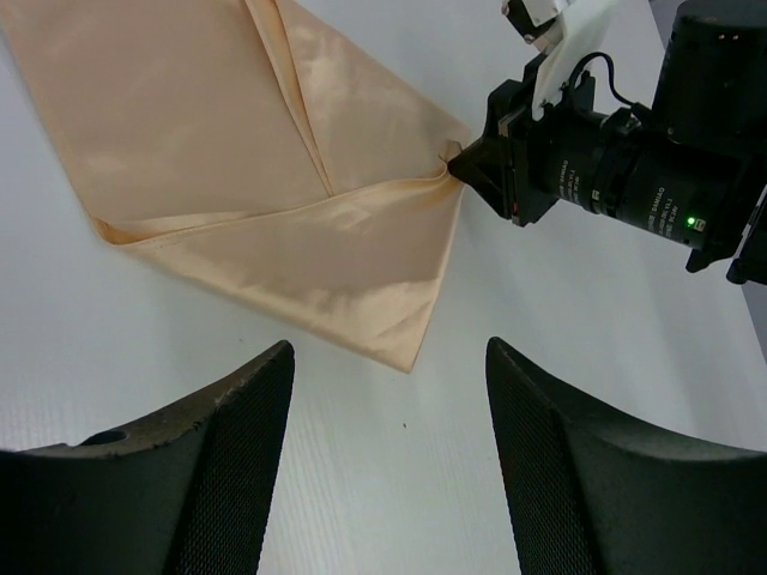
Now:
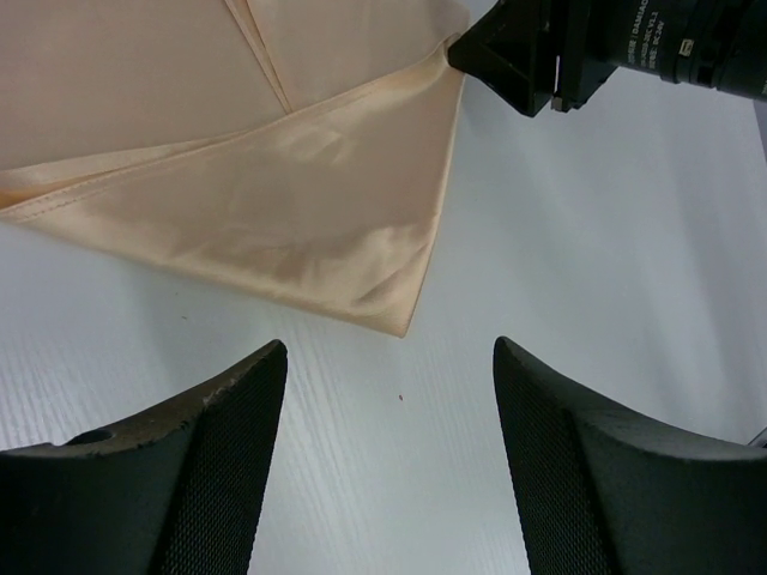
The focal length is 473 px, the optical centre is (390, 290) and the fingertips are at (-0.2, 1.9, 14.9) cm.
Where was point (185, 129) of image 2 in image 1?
[257, 201]
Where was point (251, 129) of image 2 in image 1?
[304, 205]
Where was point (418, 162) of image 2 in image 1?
[426, 238]
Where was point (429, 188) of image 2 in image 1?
[435, 257]
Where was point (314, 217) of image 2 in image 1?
[347, 270]
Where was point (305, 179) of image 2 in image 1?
[341, 242]
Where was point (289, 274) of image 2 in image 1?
[324, 310]
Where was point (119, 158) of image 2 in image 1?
[211, 217]
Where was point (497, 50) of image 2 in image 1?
[482, 169]
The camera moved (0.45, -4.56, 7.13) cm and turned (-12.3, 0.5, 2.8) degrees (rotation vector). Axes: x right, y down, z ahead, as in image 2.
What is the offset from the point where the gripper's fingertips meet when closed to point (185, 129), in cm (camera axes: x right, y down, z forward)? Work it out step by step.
Same point in image 1: (257, 201)
Lens distortion: small
Without the rotation = (257, 201) rotated by (12.3, -0.5, -2.8) degrees = (237, 97)
Parallax in x = 237 - 185 = 52 px
Pixels from centre = 237 - 390 = -153 px
Depth = (focal length * move right - pixels from centre * move ahead) / parallax = (473 * 0.45 - (-153) * 7.13) / 52 = (212.85 - (-1090.89)) / 52 = 1303.74 / 52 = 25.1 cm
Right of the camera: about -11.0 cm
Down from the camera: about -8.6 cm
Offset = (right, down, depth) - fingertips = (-11.0, -8.6, 25.1) - (-0.2, 1.9, 14.9) = (-10.8, -10.5, 10.2) cm
Would closing now pinch that exact spot? no
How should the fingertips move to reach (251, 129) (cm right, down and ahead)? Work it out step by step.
Same point in image 1: (304, 205)
Lens distortion: small
Without the rotation = (304, 205) rotated by (12.3, -0.5, -2.8) degrees = (287, 99)
Parallax in x = 287 - 251 = 36 px
Pixels from centre = 287 - 390 = -103 px
Depth = (focal length * move right - pixels from centre * move ahead) / parallax = (473 * 0.45 - (-103) * 7.13) / 36 = (212.85 - (-734.39)) / 36 = 947.24 / 36 = 26.3 cm
Right of the camera = (x - centre x) * depth / focal length = (251 - 390) * 26.3 / 473 = -7.7 cm
Down from the camera = (y - centre y) * depth / focal length = (129 - 290) * 26.3 / 473 = -9.0 cm
Offset = (right, down, depth) - fingertips = (-7.7, -9.0, 26.3) - (-0.2, 1.9, 14.9) = (-7.5, -10.9, 11.4) cm
Would closing now pinch that exact spot? no
